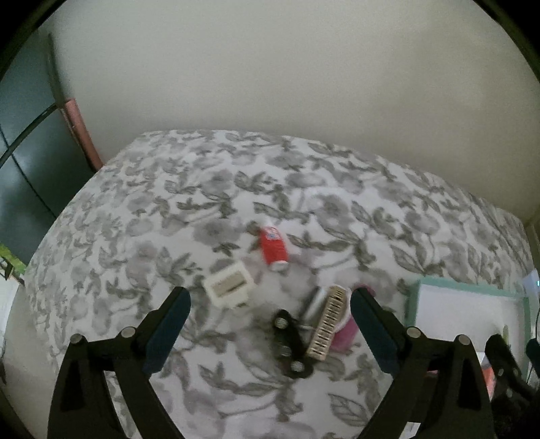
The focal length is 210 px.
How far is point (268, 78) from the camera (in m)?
0.38
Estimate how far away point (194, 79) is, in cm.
43.4
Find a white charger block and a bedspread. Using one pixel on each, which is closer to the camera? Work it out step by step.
White charger block: at (229, 287), depth: about 21.6 cm
Bedspread: at (175, 209), depth: about 33.5 cm
Comparison: 21.6 < 33.5
Closer to the camera: white charger block
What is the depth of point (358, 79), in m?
0.30
